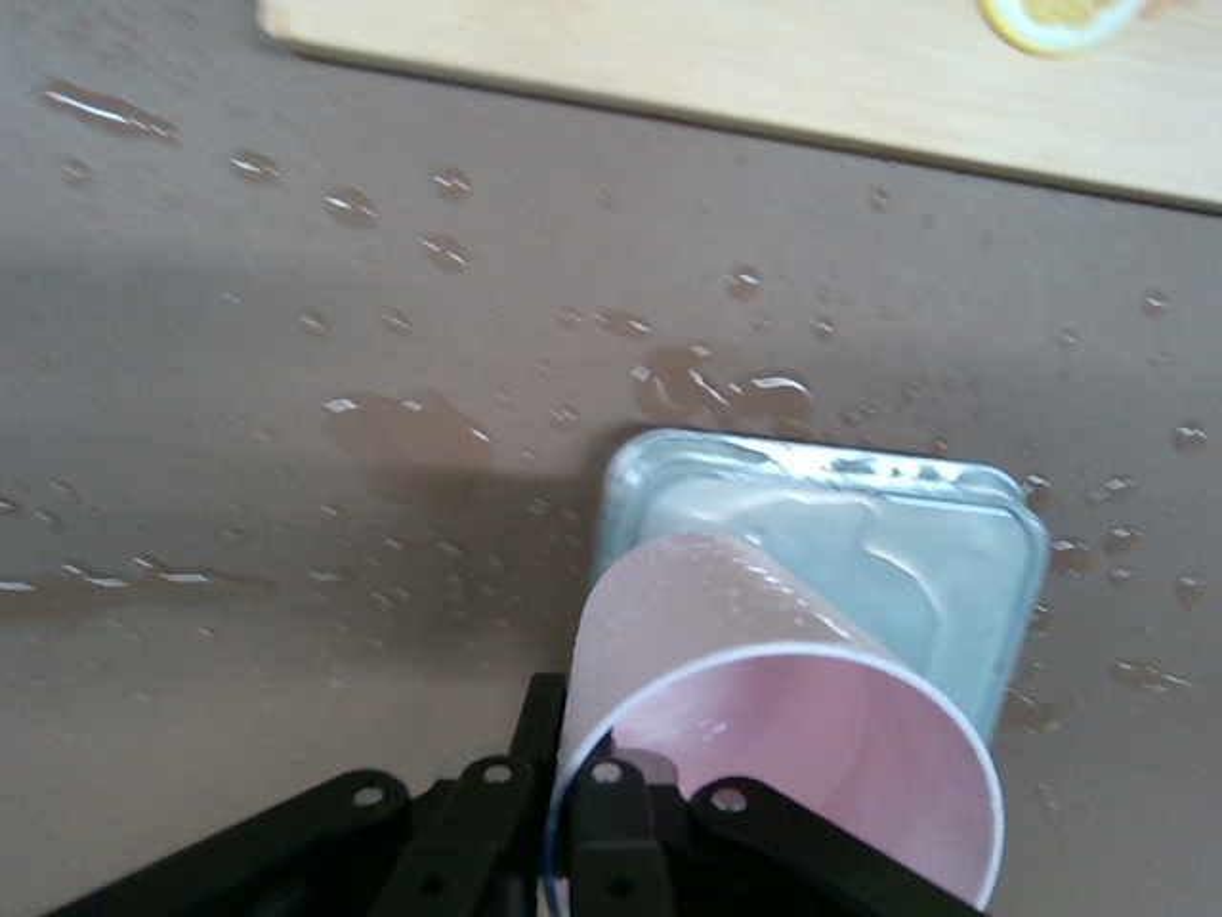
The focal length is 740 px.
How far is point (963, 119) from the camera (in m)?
0.224
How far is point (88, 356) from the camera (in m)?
0.232
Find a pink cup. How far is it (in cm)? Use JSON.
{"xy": [776, 719], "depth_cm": 19.8}
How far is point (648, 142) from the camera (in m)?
0.230
